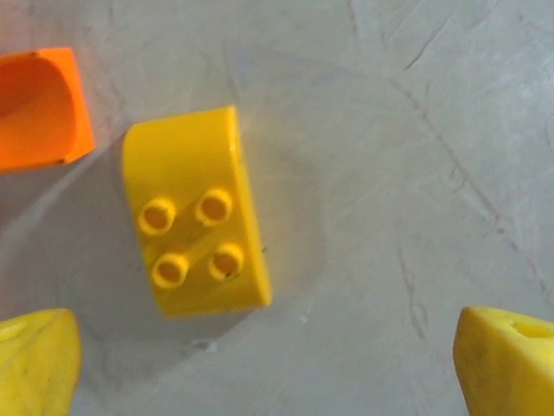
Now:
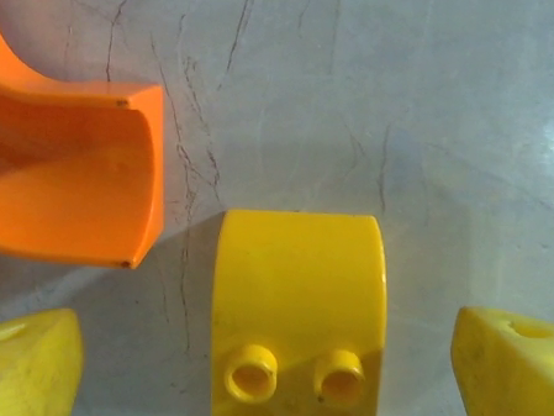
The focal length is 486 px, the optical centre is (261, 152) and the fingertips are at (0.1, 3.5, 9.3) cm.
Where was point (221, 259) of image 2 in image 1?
[126, 151]
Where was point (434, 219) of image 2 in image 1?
[273, 98]
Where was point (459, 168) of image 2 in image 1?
[280, 58]
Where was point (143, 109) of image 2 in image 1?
[52, 58]
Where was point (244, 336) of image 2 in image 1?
[148, 194]
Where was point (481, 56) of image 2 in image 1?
out of view
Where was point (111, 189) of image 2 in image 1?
[47, 119]
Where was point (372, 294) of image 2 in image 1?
[224, 149]
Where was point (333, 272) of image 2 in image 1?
[199, 142]
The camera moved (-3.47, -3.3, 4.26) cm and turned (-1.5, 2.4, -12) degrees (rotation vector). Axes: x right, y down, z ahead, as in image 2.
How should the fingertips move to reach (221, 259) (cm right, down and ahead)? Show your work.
Match in image 1: (126, 151)
Lens distortion: small
Without the rotation = (126, 151) rotated by (1.5, -2.4, 12) degrees = (108, 108)
Disparity in y = 108 - 259 = -151 px
Pixels from centre = 108 - 152 = -44 px
Depth = (focal length * move down - pixels from centre * move ahead) / disparity = (486 * (-3.3) - (-44) * 4.26) / (-151) = (-1603.8 - (-187.44)) / (-151) = -1416.36 / (-151) = 9.4 cm
Right of the camera = (x - centre x) * depth / focal length = (221 - 261) * 9.4 / 486 = -0.8 cm
Down from the camera = (y - centre y) * depth / focal length = (259 - 152) * 9.4 / 486 = 2.1 cm
From the fingertips = (right, down, depth) - fingertips = (-0.8, 2.1, 9.4) - (0.1, 3.5, 9.3) = (-0.9, -1.4, 0.1) cm
Between the fingers? maybe
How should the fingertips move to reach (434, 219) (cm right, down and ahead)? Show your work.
Match in image 1: (273, 98)
Lens distortion: small
Without the rotation = (273, 98) rotated by (1.5, -2.4, 12) degrees = (265, 87)
Disparity in x = 265 - 434 = -169 px
Pixels from centre = 265 - 261 = 4 px
Depth = (focal length * move right - pixels from centre * move ahead) / disparity = (486 * (-3.47) - 4 * 4.26) / (-169) = (-1686.42 - 17.04) / (-169) = -1703.46 / (-169) = 10.1 cm
Right of the camera = (x - centre x) * depth / focal length = (434 - 261) * 10.1 / 486 = 3.6 cm
Down from the camera = (y - centre y) * depth / focal length = (219 - 152) * 10.1 / 486 = 1.4 cm
From the fingertips = (right, down, depth) - fingertips = (3.6, 1.4, 10.1) - (0.1, 3.5, 9.3) = (3.5, -2.1, 0.8) cm
Between the fingers? no
